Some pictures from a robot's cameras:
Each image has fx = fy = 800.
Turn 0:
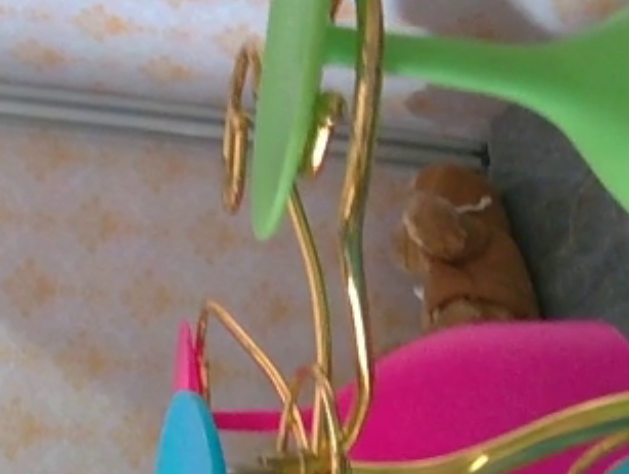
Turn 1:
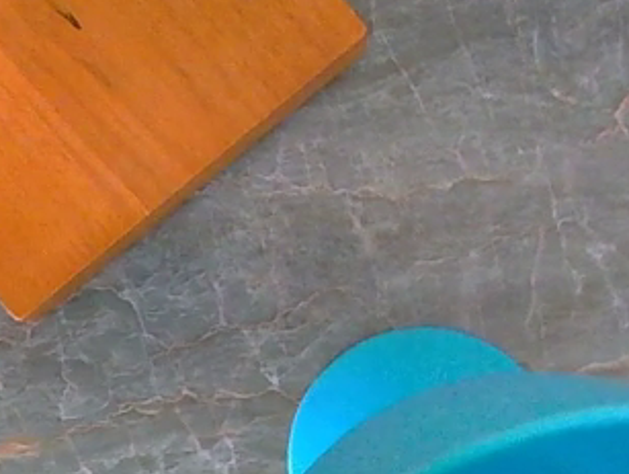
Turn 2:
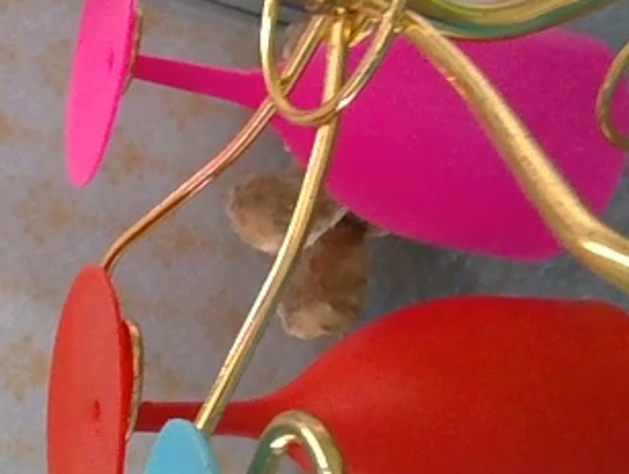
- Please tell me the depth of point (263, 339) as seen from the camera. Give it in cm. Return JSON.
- {"value_cm": 80.8}
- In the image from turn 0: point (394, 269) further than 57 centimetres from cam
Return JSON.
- {"value": true}
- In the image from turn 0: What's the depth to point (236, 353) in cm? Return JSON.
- {"value_cm": 82.5}
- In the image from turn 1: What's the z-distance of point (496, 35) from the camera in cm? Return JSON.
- {"value_cm": 23.0}
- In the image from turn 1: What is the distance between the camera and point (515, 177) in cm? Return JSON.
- {"value_cm": 22.8}
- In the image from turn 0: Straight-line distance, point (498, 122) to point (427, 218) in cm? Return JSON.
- {"value_cm": 21.9}
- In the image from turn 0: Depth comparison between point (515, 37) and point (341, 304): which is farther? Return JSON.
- {"value": "point (341, 304)"}
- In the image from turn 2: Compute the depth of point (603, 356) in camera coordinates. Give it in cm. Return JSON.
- {"value_cm": 23.2}
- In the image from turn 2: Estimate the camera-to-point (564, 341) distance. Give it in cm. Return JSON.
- {"value_cm": 23.1}
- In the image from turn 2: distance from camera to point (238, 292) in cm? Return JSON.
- {"value_cm": 80.7}
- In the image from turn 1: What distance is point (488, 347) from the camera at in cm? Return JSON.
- {"value_cm": 22.4}
